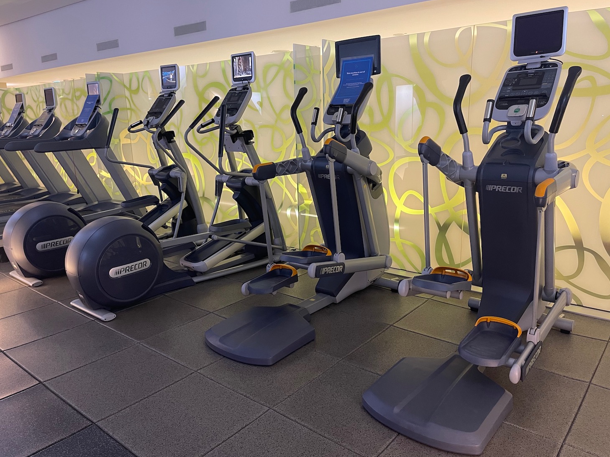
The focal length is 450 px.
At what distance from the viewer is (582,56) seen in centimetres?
317

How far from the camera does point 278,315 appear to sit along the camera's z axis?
3.22m

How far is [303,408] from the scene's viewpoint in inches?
94.1

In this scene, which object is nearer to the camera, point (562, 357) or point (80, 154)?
point (562, 357)

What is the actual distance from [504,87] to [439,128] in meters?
1.36

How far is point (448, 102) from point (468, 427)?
2676 mm

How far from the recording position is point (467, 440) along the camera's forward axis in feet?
6.55

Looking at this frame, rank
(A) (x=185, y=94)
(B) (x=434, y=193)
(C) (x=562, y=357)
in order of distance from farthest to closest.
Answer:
(A) (x=185, y=94)
(B) (x=434, y=193)
(C) (x=562, y=357)

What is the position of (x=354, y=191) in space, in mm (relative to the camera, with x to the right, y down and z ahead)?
(389, -290, 3501)

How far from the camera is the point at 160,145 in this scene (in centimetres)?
490

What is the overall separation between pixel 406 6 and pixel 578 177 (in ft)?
7.28

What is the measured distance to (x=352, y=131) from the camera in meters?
3.30

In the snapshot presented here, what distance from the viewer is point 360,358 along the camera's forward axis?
2.88m

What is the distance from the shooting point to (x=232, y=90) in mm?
4362

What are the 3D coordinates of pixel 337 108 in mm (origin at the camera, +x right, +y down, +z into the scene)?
(241, -908, 3396)

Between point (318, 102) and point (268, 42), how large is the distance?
1.58 m

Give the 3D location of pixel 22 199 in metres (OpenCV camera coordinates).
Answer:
(-4.24, -0.44, 6.78)

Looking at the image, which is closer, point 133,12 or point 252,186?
point 252,186

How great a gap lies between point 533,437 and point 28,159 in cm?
726

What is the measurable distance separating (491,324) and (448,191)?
1.74 metres

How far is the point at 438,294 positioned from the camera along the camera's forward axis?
2.61 m

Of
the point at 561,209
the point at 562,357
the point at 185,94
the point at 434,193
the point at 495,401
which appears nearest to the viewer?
the point at 495,401

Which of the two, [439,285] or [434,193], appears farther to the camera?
[434,193]
